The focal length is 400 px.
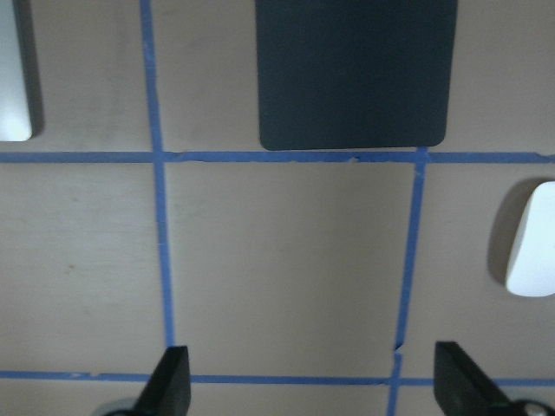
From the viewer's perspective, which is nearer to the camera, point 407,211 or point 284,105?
point 284,105

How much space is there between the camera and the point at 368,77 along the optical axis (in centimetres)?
34.4

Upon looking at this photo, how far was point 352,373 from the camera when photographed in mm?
430

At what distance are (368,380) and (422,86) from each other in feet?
0.99

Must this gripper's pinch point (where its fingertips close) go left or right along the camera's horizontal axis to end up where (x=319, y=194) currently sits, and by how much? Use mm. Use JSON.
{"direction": "right", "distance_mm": 26}

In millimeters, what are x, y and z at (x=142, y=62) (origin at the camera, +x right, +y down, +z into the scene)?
(-117, -124, 345)

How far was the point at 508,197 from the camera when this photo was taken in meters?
0.37

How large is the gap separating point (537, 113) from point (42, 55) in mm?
432

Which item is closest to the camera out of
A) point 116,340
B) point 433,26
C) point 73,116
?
point 433,26

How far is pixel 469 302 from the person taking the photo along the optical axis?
1.325 feet

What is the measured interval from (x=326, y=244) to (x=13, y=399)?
0.39 m

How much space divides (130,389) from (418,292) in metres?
0.32

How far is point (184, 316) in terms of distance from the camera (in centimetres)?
41.4

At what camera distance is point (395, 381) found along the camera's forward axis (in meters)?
0.43

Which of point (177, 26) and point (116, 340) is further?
point (116, 340)

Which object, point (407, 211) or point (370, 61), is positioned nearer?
point (370, 61)

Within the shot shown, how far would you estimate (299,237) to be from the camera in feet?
1.27

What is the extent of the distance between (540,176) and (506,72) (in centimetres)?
10.1

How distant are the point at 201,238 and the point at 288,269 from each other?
0.295ft

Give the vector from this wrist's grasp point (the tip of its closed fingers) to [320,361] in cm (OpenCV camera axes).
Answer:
(3.2, 10.5, 26.6)

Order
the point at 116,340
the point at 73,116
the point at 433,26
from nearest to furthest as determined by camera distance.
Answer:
the point at 433,26, the point at 73,116, the point at 116,340

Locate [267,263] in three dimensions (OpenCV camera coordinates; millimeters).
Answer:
(-12, 54, 396)

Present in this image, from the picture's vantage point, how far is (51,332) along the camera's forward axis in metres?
0.42

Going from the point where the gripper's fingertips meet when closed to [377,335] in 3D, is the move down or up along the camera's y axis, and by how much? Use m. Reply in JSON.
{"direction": "down", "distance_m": 0.074}

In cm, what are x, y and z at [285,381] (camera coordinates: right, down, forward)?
(0.7, 18.7, 43.4)

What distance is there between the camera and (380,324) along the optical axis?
413 millimetres

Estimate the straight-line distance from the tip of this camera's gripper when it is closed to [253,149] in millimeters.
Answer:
235
